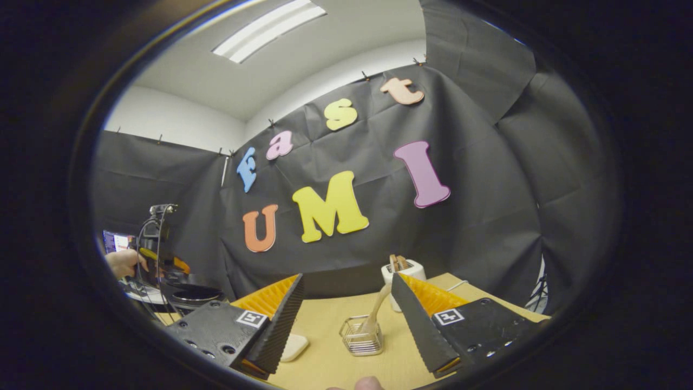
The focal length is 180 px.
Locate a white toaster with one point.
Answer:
[404,271]

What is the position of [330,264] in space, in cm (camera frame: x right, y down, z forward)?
(-6.2, 28.2, 79.0)

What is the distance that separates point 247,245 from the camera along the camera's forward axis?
100.4 cm

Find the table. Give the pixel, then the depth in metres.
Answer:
(325,330), 0.449 metres

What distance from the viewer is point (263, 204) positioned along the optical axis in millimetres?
1023

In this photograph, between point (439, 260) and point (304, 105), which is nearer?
point (439, 260)

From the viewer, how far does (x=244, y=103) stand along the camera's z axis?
1.991 m

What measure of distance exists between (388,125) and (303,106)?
2.279ft

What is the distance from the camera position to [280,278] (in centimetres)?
87.9

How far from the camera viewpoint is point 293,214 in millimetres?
924

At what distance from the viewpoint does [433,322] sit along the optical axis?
0.067m

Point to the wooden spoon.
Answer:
[377, 309]

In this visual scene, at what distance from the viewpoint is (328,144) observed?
0.917 metres

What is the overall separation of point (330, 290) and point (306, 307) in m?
0.156

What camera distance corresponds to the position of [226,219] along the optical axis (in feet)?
3.638

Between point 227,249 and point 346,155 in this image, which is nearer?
point 346,155

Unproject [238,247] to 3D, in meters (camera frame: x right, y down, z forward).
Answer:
(-0.709, 0.281, 1.021)

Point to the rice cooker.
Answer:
(191, 296)

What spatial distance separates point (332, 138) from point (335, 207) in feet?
1.477

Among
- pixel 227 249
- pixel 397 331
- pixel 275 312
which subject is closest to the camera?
pixel 275 312

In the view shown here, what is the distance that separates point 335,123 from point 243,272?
4.045 ft

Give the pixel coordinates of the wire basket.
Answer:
(361,336)
